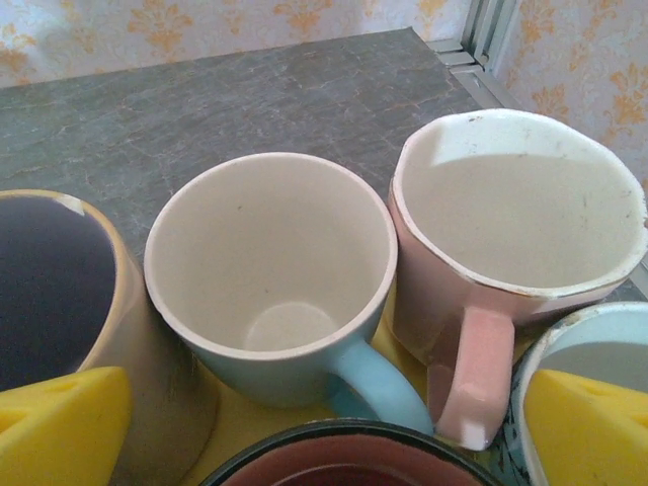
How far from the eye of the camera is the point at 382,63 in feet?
1.31

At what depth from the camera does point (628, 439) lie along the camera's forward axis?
6.4cm

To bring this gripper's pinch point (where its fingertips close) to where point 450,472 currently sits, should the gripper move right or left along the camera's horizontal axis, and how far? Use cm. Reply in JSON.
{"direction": "right", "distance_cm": 2.5}

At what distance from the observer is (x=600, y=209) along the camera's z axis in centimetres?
13.5

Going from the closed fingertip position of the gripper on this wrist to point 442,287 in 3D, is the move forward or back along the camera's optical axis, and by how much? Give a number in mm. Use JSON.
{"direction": "forward", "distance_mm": 29}

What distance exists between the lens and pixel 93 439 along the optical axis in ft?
0.26

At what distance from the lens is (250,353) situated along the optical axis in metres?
0.11

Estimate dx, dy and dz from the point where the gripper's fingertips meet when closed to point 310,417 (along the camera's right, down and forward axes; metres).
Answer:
(-0.009, 0.052, 0.099)

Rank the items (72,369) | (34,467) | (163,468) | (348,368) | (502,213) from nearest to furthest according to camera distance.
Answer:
(34,467) → (348,368) → (163,468) → (502,213) → (72,369)

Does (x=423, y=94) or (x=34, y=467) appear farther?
(x=423, y=94)

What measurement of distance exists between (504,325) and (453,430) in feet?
0.11

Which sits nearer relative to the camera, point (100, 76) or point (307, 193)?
point (307, 193)

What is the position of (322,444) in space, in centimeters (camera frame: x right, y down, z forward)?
(-0.1, 4.4, 8.5)

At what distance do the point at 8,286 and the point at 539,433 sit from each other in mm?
175

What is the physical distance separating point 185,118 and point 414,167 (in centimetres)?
26.5

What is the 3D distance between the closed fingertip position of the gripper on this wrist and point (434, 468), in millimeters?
28

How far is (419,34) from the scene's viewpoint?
17.95 inches

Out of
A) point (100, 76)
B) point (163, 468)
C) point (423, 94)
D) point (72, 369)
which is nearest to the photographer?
point (163, 468)

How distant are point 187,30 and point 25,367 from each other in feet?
1.13

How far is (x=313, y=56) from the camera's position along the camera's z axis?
410mm

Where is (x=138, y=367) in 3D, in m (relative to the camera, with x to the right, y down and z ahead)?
(-0.055, 0.037, 0.114)

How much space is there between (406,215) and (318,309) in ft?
0.35

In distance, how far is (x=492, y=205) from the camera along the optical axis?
17.4 cm

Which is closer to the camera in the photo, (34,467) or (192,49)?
(34,467)

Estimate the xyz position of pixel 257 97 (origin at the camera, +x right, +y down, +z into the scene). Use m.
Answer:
(-0.065, -0.131, 0.366)

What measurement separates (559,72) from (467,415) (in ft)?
1.28

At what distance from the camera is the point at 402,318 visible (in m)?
0.17
